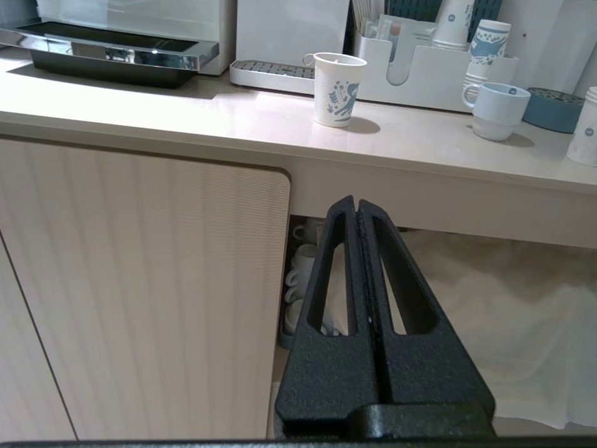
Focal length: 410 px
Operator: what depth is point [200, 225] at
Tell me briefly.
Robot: It's about 0.580 m away.
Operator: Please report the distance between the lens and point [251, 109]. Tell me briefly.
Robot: Depth: 0.619 m.
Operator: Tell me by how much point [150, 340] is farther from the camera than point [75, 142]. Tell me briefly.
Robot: Just about 0.185 m.
